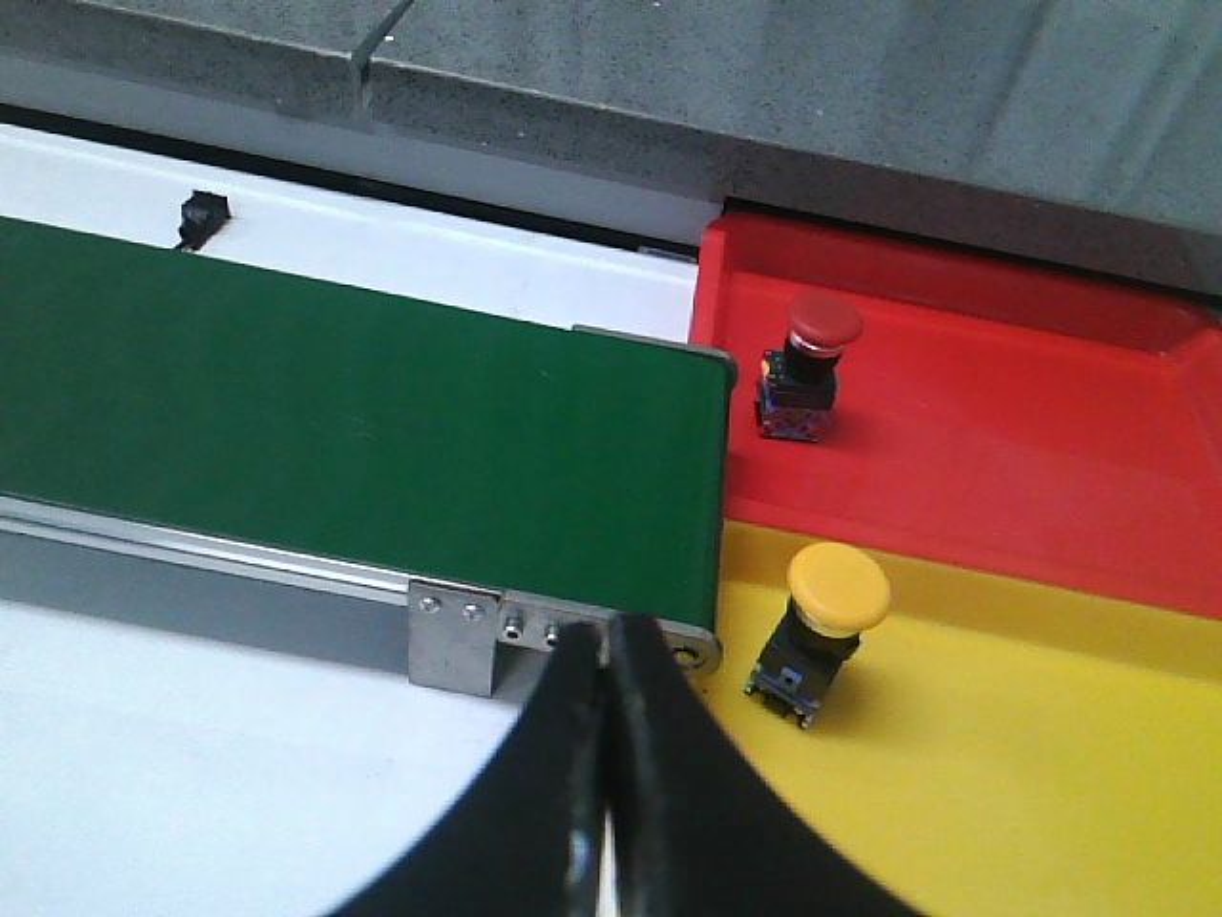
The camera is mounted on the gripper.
Operator: Tell me how wide the yellow cap @ (837, 583) is. I need it in mm. Number only.
Robot: 35
Operator: Is the red cap @ (825, 323) small enough across to fit a 85mm opening? (yes/no)
Robot: yes
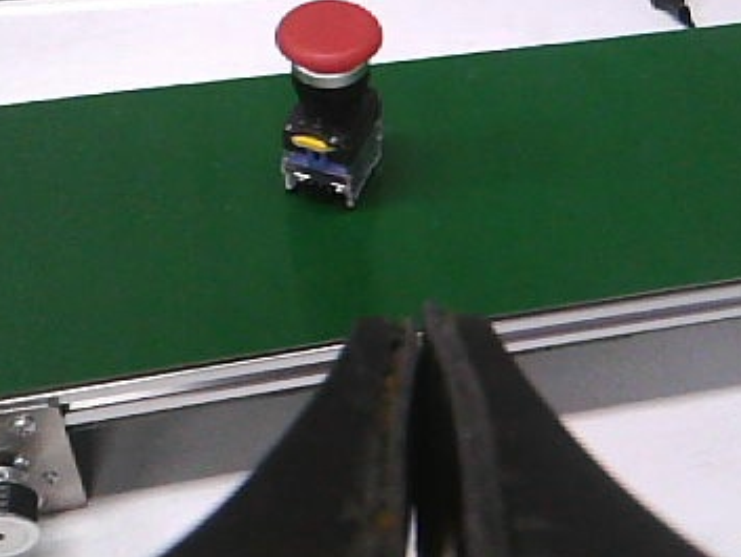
Operator: Tell me how wide the red-capped button @ (326, 36) is. I need it in mm. Number only.
Robot: 37
